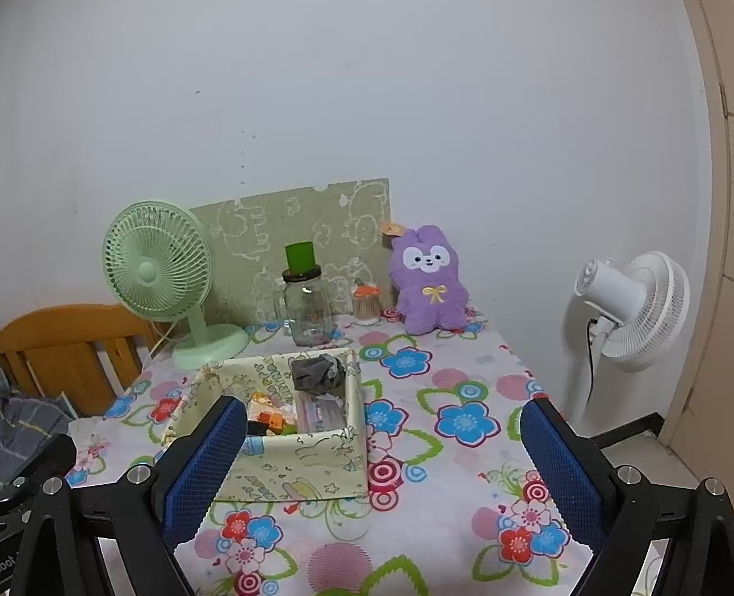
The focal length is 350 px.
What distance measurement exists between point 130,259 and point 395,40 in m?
0.66

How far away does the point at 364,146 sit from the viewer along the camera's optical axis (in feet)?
2.19

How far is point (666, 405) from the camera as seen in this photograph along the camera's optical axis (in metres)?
0.99

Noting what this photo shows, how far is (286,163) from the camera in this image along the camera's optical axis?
0.67 metres

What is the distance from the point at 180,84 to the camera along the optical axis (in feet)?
1.91

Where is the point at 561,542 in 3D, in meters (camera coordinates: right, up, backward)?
(0.170, -0.217, -0.218)

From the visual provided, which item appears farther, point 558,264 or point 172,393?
point 558,264

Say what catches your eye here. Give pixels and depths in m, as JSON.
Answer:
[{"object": "purple plush rabbit", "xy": [431, 282], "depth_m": 0.635}]

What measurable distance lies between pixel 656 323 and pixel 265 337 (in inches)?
31.88

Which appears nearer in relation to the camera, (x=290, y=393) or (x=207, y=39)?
(x=290, y=393)

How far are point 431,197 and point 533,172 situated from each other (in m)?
0.25

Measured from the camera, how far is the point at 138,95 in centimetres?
57.6

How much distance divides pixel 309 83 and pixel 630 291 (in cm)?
80.6

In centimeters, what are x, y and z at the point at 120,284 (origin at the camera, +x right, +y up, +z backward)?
(-43.5, 2.5, -50.4)

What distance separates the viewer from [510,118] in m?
0.65

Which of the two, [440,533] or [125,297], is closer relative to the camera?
[440,533]

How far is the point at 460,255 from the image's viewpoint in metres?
0.75

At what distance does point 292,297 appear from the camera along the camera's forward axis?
621 millimetres
